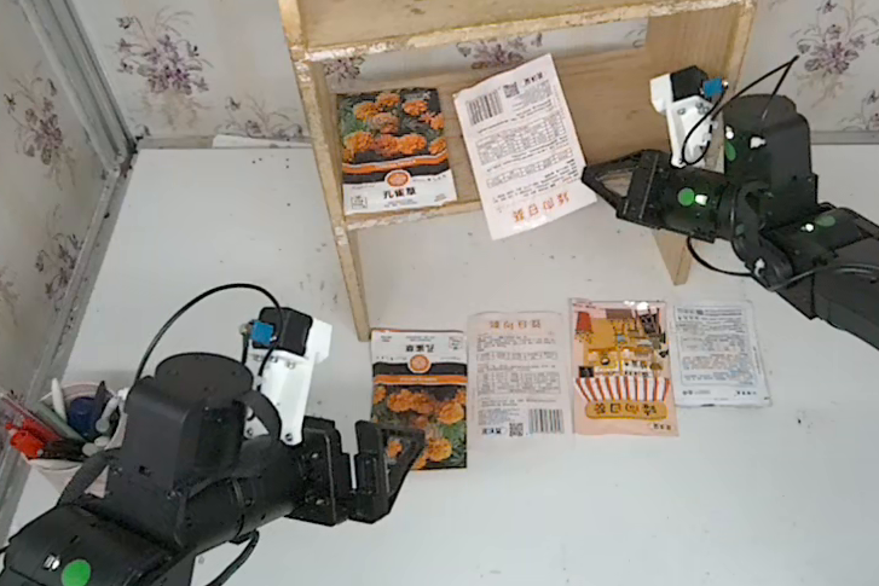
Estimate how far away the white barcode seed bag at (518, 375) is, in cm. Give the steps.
Edges: (518, 309), (518, 441)
Real size ~ 15.6 cm
Size in the image = 441 - 309 = 132 px
Focal length ~ 880 px
Distance from the camera = focal length * real size / size in the image = 880 * 15.6 / 132 = 104.0 cm
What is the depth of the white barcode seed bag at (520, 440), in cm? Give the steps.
Edges: (474, 441), (566, 439)
Real size ~ 9.9 cm
Size in the image = sqrt((566 - 474)**2 + (441 - 439)**2) = 92 px
Distance from the camera = focal length * real size / size in the image = 880 * 9.9 / 92 = 94.7 cm
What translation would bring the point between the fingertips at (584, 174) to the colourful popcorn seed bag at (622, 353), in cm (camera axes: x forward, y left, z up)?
15.9, -5.6, -19.6
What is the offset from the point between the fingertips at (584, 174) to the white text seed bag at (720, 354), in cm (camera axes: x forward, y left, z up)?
15.8, -16.8, -19.7
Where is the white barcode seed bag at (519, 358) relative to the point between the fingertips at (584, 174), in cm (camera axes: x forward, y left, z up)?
15.7, 6.2, -20.1
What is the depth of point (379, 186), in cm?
89.0
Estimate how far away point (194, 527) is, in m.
0.53
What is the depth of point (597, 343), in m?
1.02
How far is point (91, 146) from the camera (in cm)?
121.2
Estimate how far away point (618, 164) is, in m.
0.81
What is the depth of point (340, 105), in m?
0.96
